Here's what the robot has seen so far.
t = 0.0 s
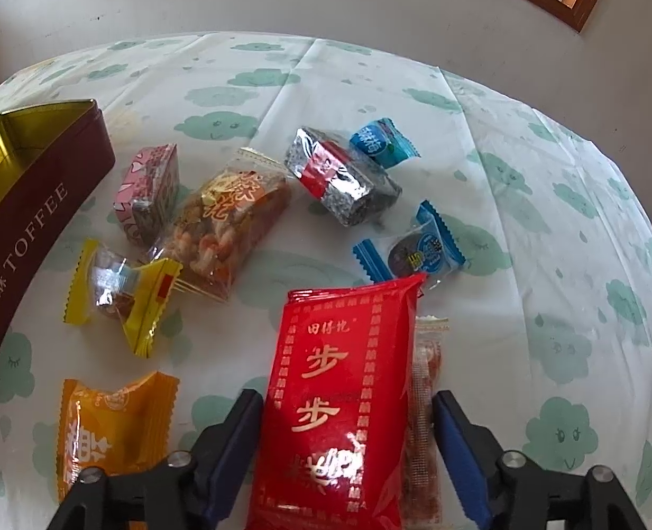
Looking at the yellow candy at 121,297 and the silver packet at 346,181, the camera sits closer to the yellow candy.
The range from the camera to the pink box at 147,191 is 5.3 inches.
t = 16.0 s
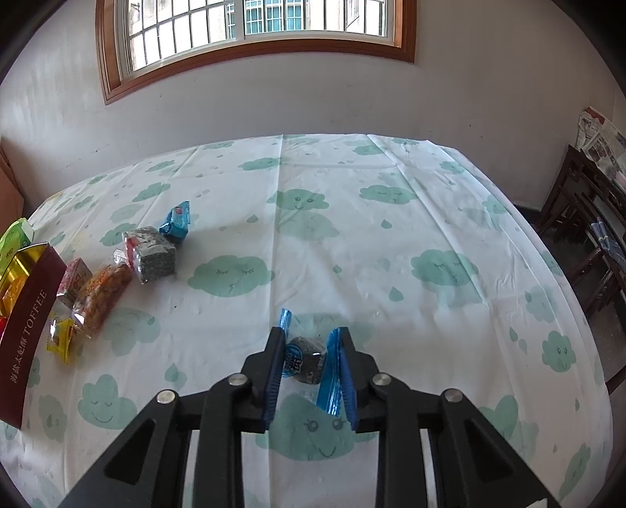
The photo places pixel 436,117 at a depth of 35.3 inches.
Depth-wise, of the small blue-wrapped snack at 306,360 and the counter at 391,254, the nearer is the small blue-wrapped snack.
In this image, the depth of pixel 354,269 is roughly 7.6 inches.
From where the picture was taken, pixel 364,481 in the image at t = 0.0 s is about 3.0 inches away.
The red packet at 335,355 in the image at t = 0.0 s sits 4.3 inches from the camera.
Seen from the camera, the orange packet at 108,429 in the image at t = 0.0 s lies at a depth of 3.0 inches.
